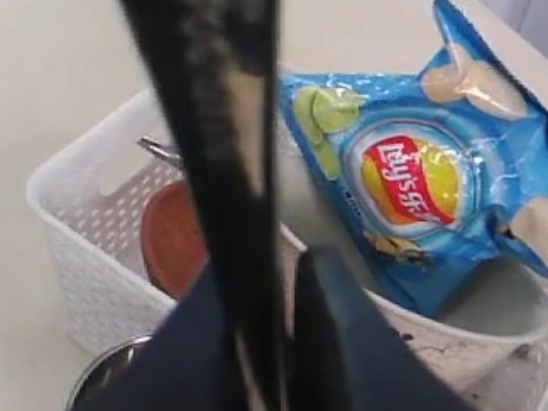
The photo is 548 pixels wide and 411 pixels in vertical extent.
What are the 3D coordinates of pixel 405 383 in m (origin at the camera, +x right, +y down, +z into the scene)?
(0.012, 0.017, 0.083)

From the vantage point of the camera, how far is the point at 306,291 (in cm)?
10.2

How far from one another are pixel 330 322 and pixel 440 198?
0.24 metres

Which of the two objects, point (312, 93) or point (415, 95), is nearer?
point (415, 95)

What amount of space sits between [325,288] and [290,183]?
266 millimetres

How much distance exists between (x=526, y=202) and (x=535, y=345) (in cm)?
12.2

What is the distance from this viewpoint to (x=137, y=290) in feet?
1.04

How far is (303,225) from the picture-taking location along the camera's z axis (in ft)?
1.22

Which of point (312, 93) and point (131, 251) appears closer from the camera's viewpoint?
point (312, 93)

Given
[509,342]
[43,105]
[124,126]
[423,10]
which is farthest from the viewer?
[423,10]

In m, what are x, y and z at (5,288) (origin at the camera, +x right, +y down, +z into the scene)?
(-0.131, 0.040, 0.414)

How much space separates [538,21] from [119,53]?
60.6 centimetres

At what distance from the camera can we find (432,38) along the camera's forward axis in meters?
0.60

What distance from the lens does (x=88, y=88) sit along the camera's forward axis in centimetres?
52.4

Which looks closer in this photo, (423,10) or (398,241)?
(398,241)

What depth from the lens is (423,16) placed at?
623 mm

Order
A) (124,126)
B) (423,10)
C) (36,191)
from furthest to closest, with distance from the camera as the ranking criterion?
(423,10) → (124,126) → (36,191)

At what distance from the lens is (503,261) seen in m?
0.37

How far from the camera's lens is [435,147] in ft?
1.07

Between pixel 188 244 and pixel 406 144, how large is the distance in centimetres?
10.7

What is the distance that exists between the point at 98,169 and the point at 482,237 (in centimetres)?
16.9

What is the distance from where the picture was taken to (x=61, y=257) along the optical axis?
34.8 cm

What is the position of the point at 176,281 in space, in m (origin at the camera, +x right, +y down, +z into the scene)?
(-0.040, 0.031, 0.346)
